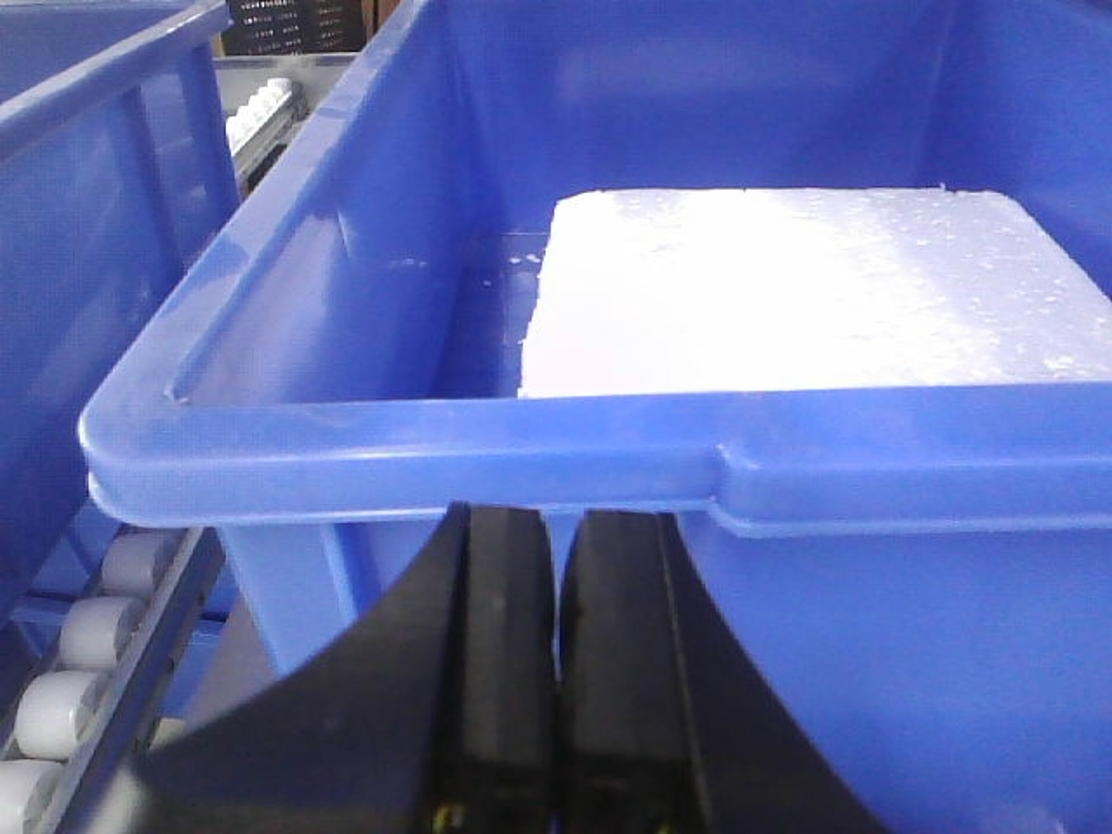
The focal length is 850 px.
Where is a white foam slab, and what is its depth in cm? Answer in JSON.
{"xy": [727, 287], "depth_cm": 38.2}
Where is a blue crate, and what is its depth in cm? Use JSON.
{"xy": [117, 181], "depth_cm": 40.1}
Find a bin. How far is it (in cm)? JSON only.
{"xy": [982, 591], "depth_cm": 16.5}
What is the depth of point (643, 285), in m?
0.39
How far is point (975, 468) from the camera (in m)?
0.13
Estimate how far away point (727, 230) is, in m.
0.43
